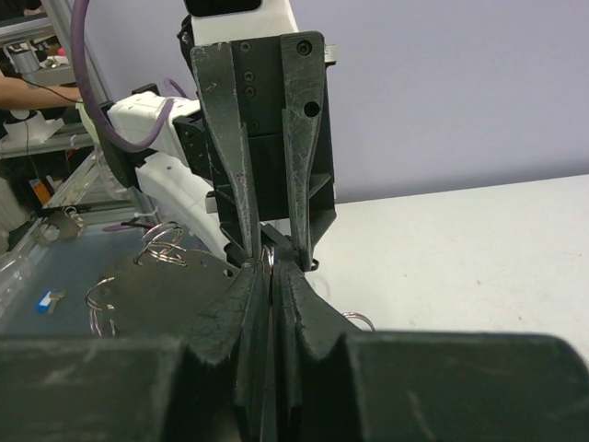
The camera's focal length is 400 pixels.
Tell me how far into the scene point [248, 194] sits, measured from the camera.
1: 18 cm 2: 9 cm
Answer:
1: 18 cm
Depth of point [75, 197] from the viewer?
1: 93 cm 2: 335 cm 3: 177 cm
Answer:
1: 93 cm
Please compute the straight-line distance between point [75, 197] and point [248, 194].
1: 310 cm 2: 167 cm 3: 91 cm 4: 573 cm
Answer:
3: 91 cm
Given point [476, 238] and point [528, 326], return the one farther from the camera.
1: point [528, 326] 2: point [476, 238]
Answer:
2: point [476, 238]
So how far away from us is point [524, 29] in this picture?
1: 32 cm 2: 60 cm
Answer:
2: 60 cm
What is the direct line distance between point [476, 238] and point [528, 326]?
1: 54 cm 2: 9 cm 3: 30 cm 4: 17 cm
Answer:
4: 17 cm
